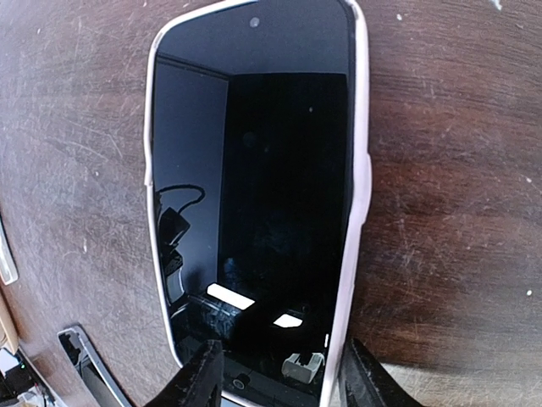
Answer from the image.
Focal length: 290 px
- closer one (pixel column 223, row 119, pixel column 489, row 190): Pixel column 489, row 190.
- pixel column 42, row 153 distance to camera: 15.8 cm.
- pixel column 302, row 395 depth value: 9.9 cm.
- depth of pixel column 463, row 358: 7.6 cm.
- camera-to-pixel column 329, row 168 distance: 7.9 cm.
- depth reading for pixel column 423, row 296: 7.9 cm.
